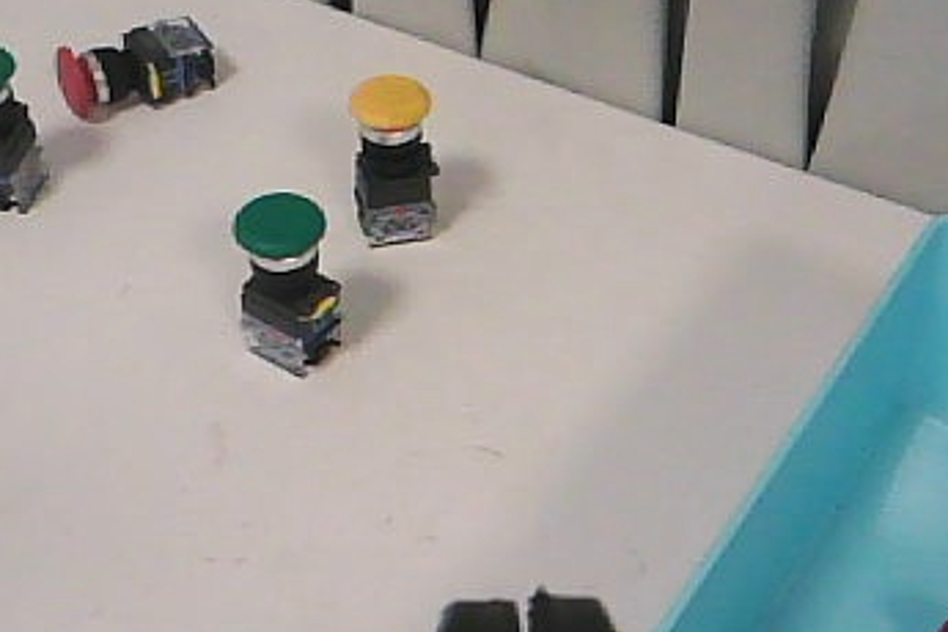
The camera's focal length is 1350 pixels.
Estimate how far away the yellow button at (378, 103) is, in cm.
62.4
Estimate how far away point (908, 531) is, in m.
0.547
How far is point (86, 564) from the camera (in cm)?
53.2
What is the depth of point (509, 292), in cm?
64.8
